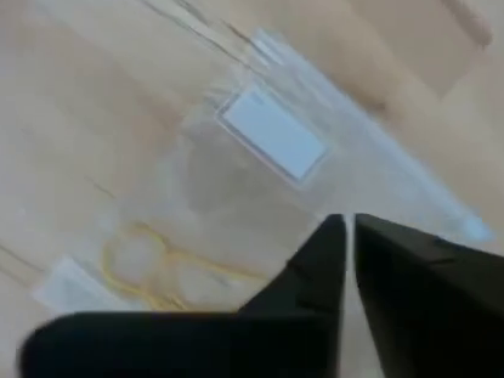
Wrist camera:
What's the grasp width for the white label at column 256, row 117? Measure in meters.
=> 0.023 m
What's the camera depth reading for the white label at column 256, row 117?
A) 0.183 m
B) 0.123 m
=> A)
